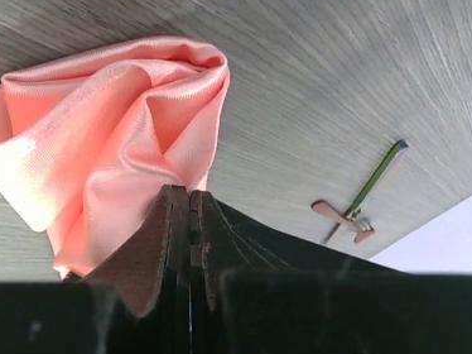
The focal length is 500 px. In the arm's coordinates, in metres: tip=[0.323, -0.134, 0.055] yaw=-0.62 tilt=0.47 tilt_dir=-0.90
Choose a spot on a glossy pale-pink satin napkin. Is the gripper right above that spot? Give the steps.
Glossy pale-pink satin napkin: at (80, 135)
Going straight down, the gripper lands at: (168, 159)
Offset right in the picture ≈ -0.022 m
Offset up in the picture ≈ 0.007 m
Picture right, in the arm's axes = (cos(yaw), sin(yaw)) = (cos(-0.62), sin(-0.62)) = (0.814, -0.581)
Picture up, in the arm's axes = (-sin(yaw), cos(yaw)) = (0.581, 0.814)
Move = offset right × picture right + offset up × picture up = -0.022 × (0.814, -0.581) + 0.007 × (0.581, 0.814) = (-0.014, 0.018) m
Target = tip + move = (0.323, -0.134) + (-0.014, 0.018) = (0.309, -0.116) m
Length of the move = √((-0.014)² + 0.018²) = 0.023 m
Lined up (within 0.02 m)? 0.023 ≥ 0.02, so no
